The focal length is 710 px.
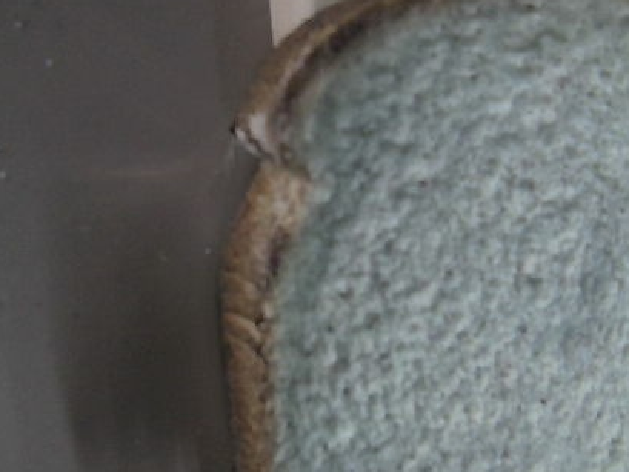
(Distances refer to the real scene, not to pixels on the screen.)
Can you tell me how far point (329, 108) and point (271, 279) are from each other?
0.098 ft

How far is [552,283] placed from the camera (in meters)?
0.143

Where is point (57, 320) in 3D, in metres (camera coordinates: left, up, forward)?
(0.048, -0.016, 0.134)

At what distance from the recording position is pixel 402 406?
0.136 meters

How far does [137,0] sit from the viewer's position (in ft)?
0.415

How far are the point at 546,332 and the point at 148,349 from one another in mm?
82

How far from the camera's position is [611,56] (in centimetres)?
13.5

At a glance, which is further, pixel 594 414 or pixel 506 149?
pixel 594 414

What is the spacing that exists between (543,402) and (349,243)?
0.204 feet

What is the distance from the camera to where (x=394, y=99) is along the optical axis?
0.120 metres

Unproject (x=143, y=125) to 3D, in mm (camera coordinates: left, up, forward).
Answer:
(31, 20, 132)

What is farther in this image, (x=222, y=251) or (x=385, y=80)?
(x=222, y=251)

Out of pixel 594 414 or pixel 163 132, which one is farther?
pixel 594 414

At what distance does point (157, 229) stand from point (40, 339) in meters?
0.029

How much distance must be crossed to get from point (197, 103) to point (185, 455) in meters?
0.074

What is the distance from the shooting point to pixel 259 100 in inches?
4.56

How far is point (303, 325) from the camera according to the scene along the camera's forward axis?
12.4cm

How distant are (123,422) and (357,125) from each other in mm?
77

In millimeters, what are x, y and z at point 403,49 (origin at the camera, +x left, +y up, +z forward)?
(-15, 31, 118)

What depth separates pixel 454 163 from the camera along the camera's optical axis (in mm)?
127

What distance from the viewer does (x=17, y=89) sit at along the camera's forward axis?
0.403 feet
